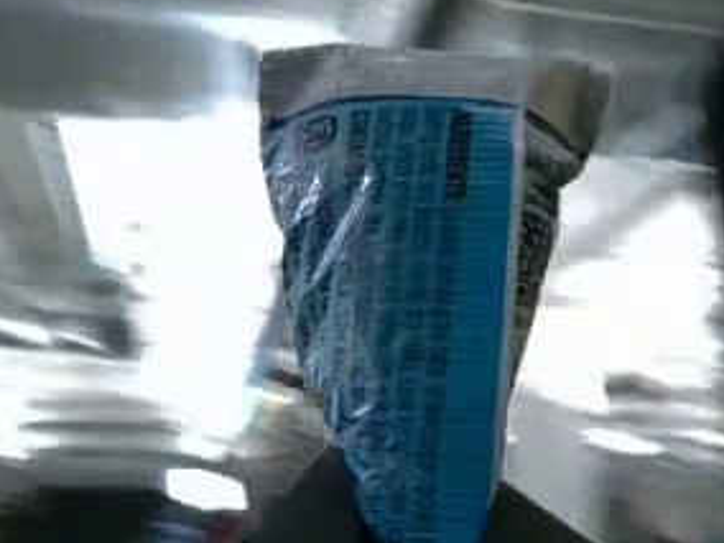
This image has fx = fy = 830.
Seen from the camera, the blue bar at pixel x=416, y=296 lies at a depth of eight centimetres.
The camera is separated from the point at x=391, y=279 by eight centimetres.
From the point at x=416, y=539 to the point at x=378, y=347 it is two centimetres.
